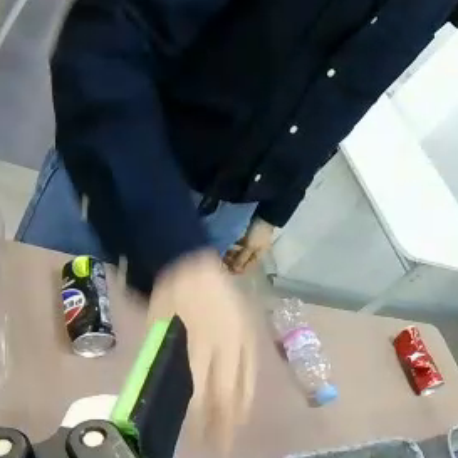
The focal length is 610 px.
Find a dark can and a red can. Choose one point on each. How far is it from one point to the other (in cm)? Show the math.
Dark can: pixel (84, 291), depth ≈ 67.3 cm
Red can: pixel (411, 351), depth ≈ 110.2 cm
Offset in the image plane ≈ 48.7 cm
Depth offset = 110.2 − 67.3 = 42.9 cm
Distance = √(offset in the image plane² + depth offset²) = √(48.7² + 42.9²) = 64.9 cm
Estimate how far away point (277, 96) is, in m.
0.751
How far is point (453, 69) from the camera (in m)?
2.354
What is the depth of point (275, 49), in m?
0.706
